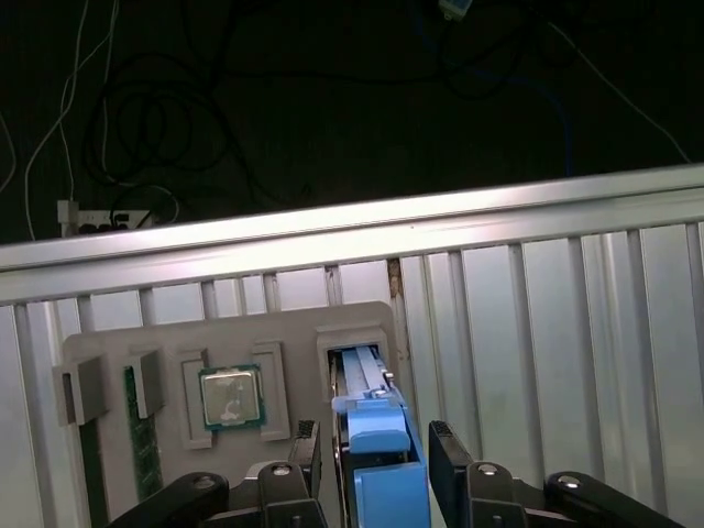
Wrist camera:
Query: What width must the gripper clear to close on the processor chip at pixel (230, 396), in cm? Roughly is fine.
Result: 4 cm
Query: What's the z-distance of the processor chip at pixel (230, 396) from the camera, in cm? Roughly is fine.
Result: 26 cm
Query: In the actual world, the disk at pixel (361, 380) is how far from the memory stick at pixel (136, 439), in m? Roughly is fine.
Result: 0.15 m
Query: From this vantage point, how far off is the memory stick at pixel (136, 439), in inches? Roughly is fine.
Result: 10 in
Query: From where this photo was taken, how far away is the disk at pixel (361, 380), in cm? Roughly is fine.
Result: 18 cm
